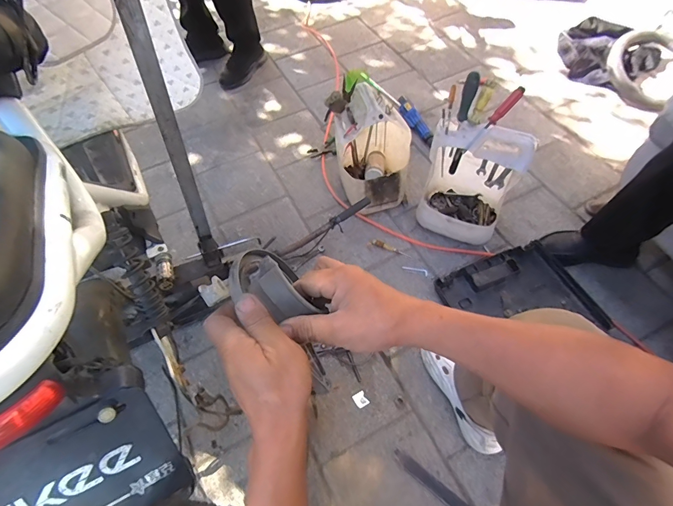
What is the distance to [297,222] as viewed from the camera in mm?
1121

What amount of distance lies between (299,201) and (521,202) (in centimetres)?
73.2

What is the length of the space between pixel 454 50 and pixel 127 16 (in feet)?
5.354

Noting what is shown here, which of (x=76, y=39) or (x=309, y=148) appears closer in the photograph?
(x=76, y=39)

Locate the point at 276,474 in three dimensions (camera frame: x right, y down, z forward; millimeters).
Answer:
(-47, 175, 287)

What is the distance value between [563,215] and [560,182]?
13.3 centimetres

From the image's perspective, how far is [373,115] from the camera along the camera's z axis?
92.1cm

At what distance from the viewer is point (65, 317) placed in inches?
11.07

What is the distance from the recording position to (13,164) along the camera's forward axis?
35.4 centimetres

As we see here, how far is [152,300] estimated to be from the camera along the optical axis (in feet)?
1.942

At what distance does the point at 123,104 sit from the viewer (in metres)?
1.006

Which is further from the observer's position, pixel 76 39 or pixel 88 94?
pixel 88 94

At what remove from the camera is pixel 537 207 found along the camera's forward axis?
117.0cm

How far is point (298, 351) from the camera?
13.15 inches

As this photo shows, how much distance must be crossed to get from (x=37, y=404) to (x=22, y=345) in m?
0.050

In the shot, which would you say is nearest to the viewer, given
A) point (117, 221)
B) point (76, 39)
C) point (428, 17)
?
point (117, 221)

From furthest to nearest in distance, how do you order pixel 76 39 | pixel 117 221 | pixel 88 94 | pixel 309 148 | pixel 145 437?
pixel 309 148 > pixel 88 94 > pixel 76 39 > pixel 117 221 > pixel 145 437

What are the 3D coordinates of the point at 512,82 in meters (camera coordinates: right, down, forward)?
(0.771, -0.746, 1.589)

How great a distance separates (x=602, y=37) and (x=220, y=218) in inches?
75.90

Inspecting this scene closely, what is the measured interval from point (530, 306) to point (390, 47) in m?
1.380

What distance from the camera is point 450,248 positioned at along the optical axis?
1.070m

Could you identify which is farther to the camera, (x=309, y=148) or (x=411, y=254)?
(x=309, y=148)

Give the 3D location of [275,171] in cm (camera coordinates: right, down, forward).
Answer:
(-21.1, -28.5, 126.4)
